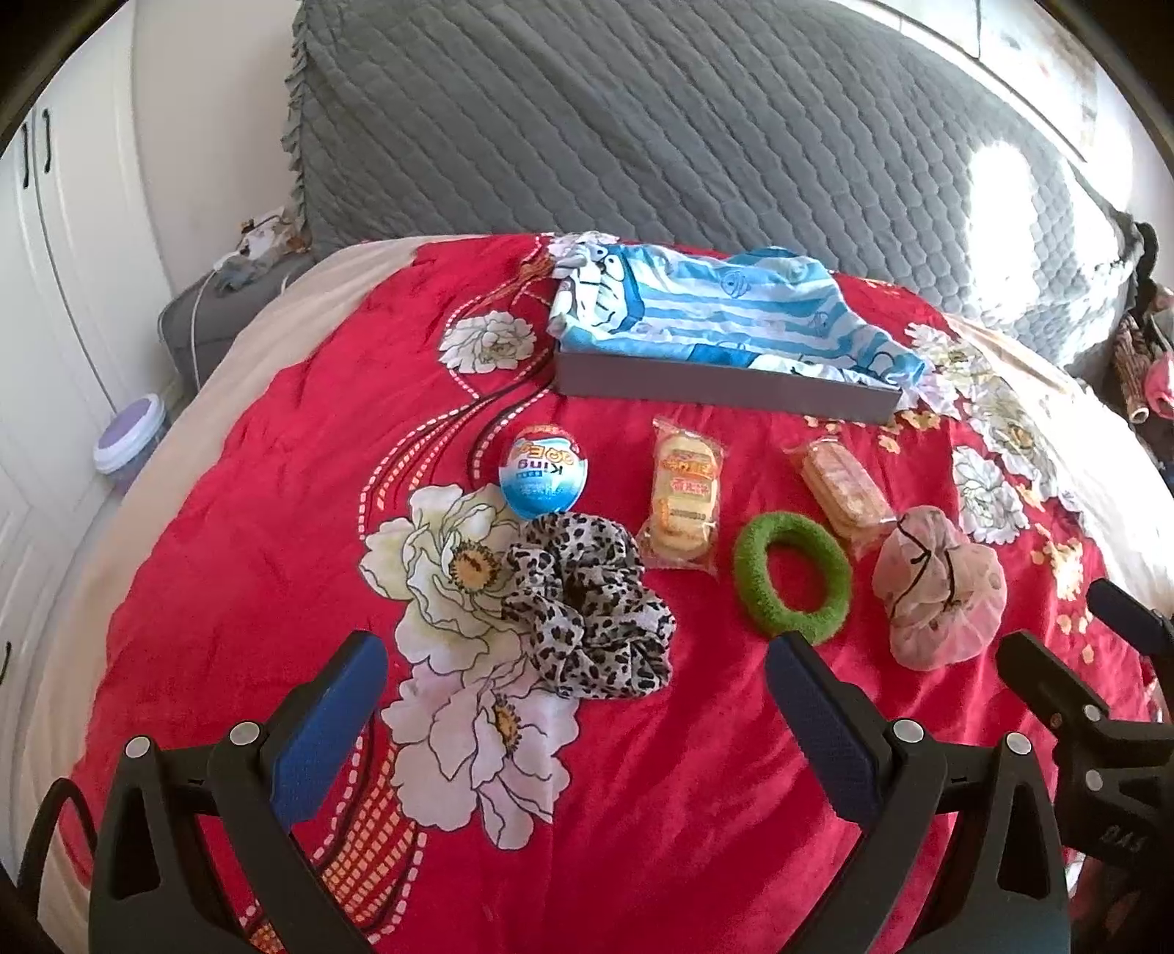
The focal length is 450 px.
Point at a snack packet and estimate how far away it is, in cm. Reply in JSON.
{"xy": [679, 534], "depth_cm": 24.5}
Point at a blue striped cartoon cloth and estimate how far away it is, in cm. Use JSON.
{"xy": [772, 310], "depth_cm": 41.2}
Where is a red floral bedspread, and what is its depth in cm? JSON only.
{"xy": [495, 813], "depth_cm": 16.2}
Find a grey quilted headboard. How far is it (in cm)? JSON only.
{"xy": [711, 124], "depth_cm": 49.4}
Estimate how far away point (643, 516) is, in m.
0.27
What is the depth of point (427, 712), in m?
0.19
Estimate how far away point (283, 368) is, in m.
0.34
